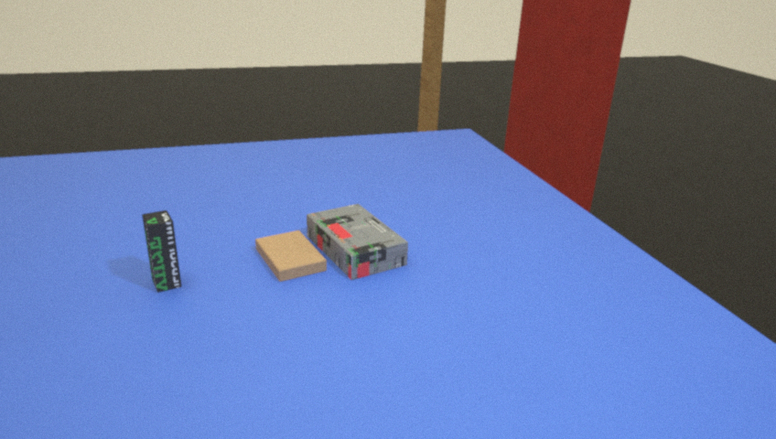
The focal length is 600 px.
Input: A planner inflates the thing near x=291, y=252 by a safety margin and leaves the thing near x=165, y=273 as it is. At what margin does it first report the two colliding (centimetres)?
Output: 6.4 centimetres.
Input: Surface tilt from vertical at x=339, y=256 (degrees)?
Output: 0°.
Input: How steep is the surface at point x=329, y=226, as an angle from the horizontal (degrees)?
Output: 1°.
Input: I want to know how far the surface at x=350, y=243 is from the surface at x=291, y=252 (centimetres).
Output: 4.6 centimetres.
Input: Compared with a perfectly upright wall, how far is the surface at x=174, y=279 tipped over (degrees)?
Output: 0°.
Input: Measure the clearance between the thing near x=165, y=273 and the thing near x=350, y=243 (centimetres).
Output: 11.1 centimetres.
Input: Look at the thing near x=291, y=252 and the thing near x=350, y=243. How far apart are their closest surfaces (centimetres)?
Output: 0.8 centimetres.
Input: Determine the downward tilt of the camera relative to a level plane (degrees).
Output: 26°.
